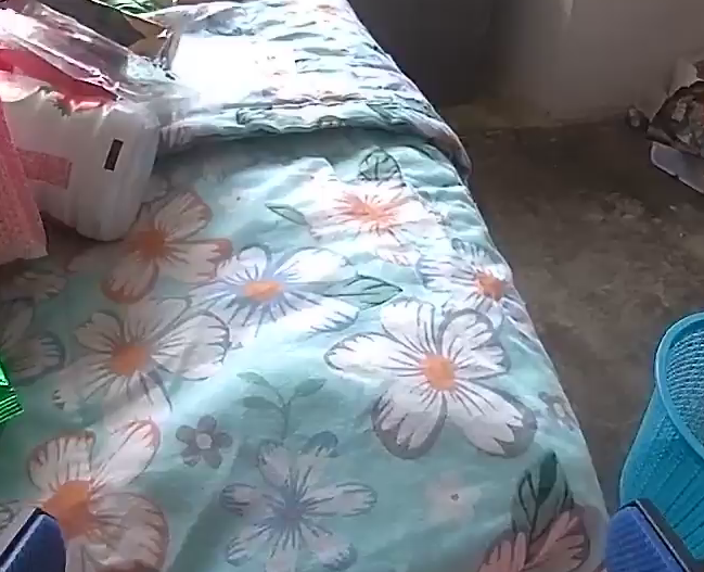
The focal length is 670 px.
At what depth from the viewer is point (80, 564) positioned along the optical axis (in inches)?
7.21

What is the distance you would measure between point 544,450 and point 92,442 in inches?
6.26

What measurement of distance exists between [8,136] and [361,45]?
0.295m

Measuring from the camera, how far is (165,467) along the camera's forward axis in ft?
0.670

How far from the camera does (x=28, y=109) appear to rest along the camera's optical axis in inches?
10.36

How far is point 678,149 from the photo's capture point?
1.200 meters

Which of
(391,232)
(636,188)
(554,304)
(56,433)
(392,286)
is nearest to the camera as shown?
(56,433)

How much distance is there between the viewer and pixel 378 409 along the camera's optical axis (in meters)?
0.226

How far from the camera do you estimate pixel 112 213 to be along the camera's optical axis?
0.278 m

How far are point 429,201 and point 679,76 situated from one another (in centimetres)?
140.5

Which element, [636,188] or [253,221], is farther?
[636,188]

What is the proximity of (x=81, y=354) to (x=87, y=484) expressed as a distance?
2.48 inches

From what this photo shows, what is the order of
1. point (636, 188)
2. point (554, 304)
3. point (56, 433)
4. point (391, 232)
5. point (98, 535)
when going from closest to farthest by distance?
point (98, 535)
point (56, 433)
point (391, 232)
point (554, 304)
point (636, 188)

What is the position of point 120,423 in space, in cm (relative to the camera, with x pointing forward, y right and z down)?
(22.2, -8.1, 4.8)

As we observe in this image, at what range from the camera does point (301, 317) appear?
0.259 m

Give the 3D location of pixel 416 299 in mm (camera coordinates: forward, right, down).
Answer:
(273, 26, 5)

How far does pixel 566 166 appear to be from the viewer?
4.321 feet

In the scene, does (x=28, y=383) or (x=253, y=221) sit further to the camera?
(x=253, y=221)

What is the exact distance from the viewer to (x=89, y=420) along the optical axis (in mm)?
224

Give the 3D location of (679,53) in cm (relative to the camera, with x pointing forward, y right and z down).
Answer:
(144.0, 80.7, -58.1)

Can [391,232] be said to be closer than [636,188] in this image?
Yes

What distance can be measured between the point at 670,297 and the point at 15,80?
3.407 feet

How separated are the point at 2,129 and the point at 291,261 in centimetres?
13.6
